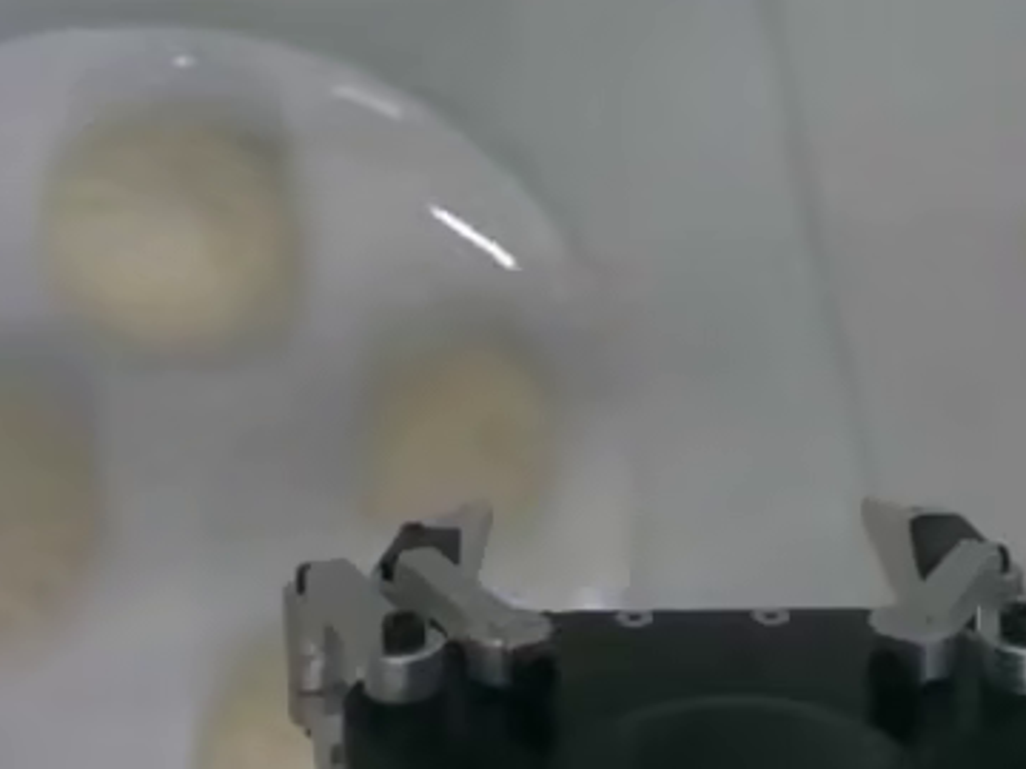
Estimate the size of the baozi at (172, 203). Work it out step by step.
Physical size ~ 8.7 cm
Edges: (172, 106), (172, 351)
Size in the image = 351 - 106 = 245 px
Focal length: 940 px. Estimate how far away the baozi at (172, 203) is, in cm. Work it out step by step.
Distance from the camera = focal length * physical size / size in the image = 940 * 8.7 / 245 = 33.4 cm
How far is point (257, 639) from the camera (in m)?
0.327
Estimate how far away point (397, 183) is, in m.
0.375
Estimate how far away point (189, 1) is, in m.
0.360
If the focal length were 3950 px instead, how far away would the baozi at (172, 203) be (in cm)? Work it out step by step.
Distance from the camera = focal length * physical size / size in the image = 3950 * 8.7 / 245 = 140.3 cm
